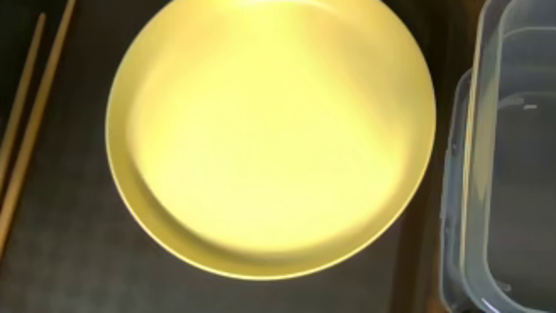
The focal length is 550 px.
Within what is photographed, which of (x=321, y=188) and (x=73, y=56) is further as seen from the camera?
(x=73, y=56)

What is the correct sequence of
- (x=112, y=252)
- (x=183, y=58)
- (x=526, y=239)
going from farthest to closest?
(x=183, y=58) → (x=112, y=252) → (x=526, y=239)

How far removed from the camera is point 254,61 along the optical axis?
1.123ft

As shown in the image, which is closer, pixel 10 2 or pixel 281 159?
pixel 281 159

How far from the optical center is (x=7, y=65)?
0.36 metres

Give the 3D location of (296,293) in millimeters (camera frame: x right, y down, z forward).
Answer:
(9, 75, 308)

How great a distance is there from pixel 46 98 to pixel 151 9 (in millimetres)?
93

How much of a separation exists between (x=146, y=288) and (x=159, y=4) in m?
0.18

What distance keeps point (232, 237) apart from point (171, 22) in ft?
0.46

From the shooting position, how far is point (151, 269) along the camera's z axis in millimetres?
319

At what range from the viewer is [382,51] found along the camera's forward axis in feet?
1.09

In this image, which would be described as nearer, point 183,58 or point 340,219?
point 340,219

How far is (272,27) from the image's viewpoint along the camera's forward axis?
0.35 meters

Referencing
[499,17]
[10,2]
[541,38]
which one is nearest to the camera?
[499,17]

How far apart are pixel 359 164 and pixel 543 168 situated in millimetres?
89

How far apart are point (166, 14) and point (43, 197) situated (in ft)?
0.47

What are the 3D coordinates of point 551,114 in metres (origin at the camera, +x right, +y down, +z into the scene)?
(0.137, -0.022, 0.312)

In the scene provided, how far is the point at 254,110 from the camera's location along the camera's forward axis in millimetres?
335

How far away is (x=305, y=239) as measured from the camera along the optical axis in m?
0.31

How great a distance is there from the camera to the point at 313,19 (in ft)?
1.13

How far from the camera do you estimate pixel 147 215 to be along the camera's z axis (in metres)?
0.32

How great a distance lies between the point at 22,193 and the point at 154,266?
0.342 ft

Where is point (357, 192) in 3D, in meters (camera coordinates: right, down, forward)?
(0.042, 0.020, 0.317)
